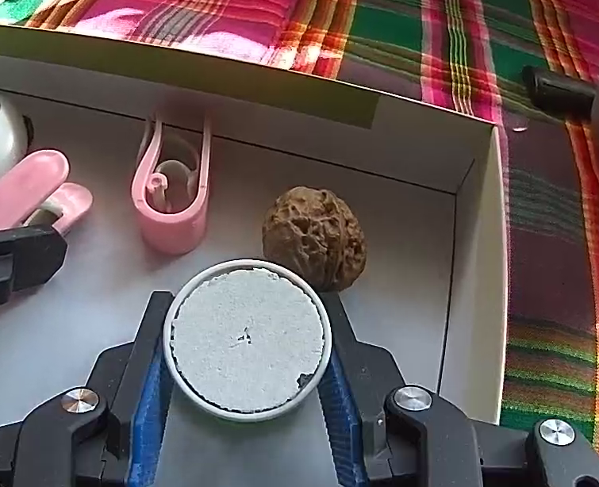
Along the camera's viewing axis, point 427,237 is 15.3 cm out.
In this image, the depth of point 535,147 is roughly 18.9 cm.
A string stretched from point 526,49 to point 515,125 would measure 7.4 cm.
Point 526,49 appears at a camera distance of 23.5 cm.
From where the picture was taken, point 183,306 is about 9.8 cm away.
